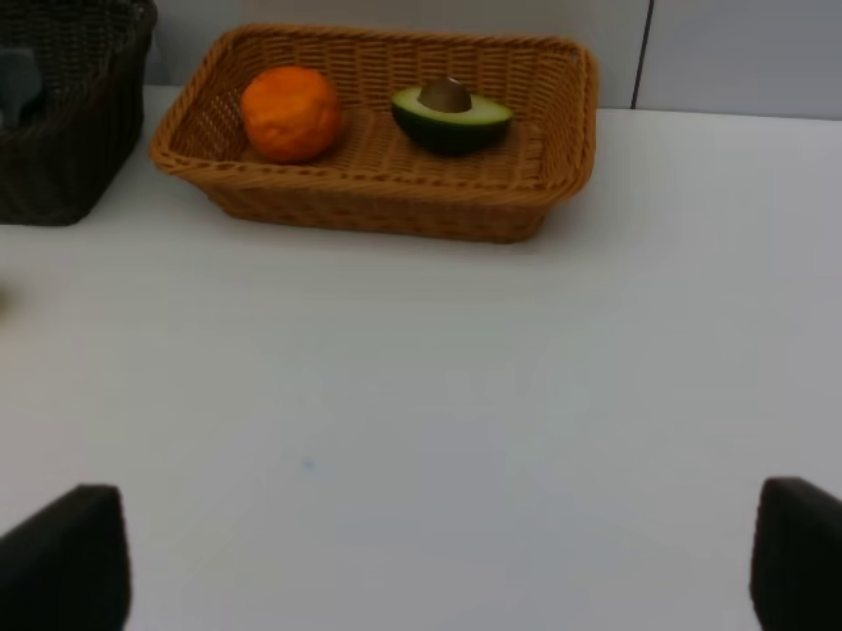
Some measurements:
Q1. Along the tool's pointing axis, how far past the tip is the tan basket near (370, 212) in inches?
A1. 16.7 in

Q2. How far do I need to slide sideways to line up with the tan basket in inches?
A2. left: 1.4 in

